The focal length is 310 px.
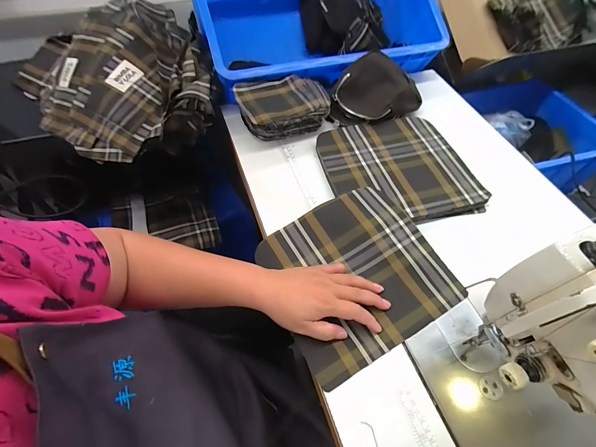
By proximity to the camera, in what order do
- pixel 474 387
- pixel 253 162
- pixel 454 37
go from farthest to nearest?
1. pixel 454 37
2. pixel 253 162
3. pixel 474 387

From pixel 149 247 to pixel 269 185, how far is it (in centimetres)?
26.8

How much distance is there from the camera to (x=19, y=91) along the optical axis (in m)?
0.68

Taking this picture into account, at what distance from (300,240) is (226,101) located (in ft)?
1.22

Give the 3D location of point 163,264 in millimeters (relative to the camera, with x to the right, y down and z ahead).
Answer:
(-173, 52, 397)

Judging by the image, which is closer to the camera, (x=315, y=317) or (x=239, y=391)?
(x=315, y=317)

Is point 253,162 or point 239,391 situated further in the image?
point 253,162

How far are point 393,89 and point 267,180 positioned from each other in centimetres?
31.6

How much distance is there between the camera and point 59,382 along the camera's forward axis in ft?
0.68

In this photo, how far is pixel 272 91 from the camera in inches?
24.19

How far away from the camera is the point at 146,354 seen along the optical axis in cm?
27.6

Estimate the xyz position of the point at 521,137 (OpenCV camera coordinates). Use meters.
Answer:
(0.743, -0.285, 1.020)

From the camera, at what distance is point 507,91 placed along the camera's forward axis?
1.09 metres

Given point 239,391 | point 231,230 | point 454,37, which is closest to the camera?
point 239,391

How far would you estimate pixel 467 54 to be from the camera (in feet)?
3.05

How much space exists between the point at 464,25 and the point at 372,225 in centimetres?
82.4

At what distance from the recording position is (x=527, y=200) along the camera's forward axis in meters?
0.72

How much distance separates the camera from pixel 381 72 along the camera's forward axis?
635mm

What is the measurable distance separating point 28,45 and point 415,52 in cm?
92.1

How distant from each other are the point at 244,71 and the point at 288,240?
1.176 ft

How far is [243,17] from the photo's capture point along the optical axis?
905 mm

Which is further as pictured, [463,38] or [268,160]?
[463,38]

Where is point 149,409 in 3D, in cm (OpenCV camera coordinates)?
(-12.5, 15.6, 25.8)
